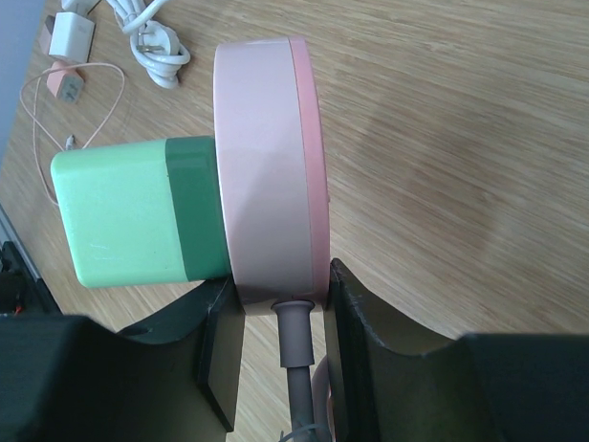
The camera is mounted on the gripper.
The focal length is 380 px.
the depth at the surface at column 511, row 51? Roughly is fine. Tell me briefly. 8 in, roughly.
What's the z-distance of the surface at column 150, row 234 from the camera? Roughly is fine. Answer in a sentence. I'd estimate 4 in.
depth of the surface at column 426, row 307
Roughly is fine. Tell me briefly. 9 in.
Camera distance of the surface at column 178, row 28? Roughly is fine. Tell me briefly. About 15 in from the camera.
